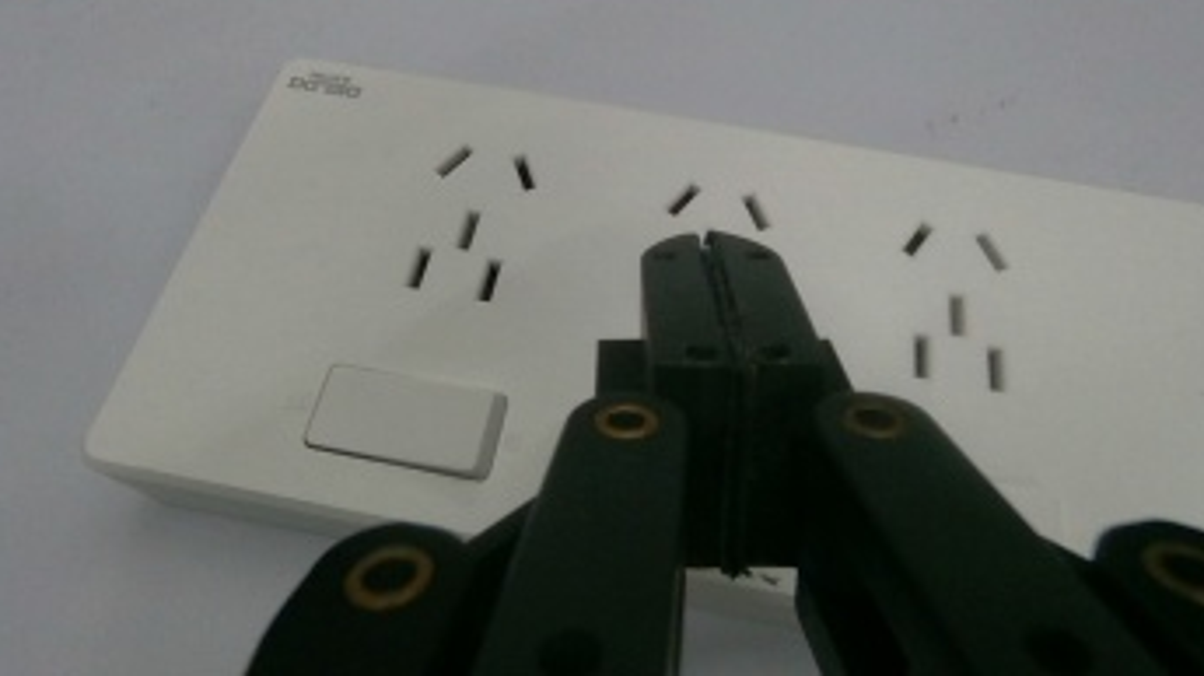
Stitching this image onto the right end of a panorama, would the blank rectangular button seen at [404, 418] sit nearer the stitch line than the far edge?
Yes.
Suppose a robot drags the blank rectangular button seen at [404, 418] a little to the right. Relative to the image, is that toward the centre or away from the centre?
Toward the centre.
